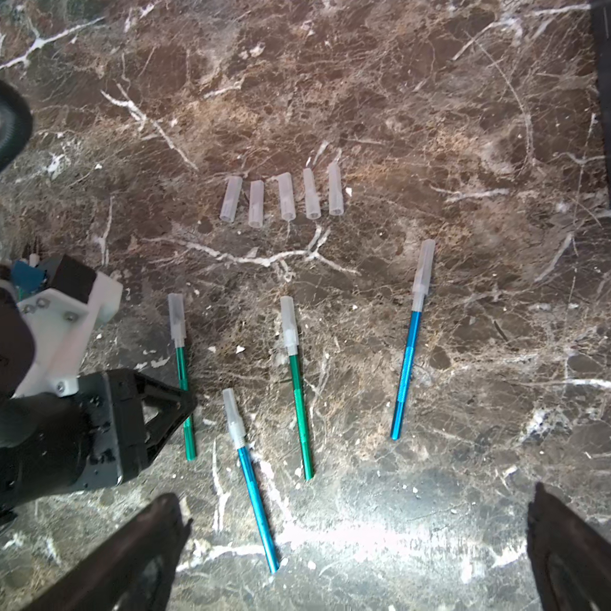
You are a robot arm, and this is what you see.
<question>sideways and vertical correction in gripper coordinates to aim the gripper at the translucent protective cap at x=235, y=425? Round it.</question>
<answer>Shift 10cm left and 12cm down.</answer>
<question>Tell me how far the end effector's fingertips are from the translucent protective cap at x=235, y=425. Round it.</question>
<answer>Around 22cm to the translucent protective cap at x=235, y=425.</answer>
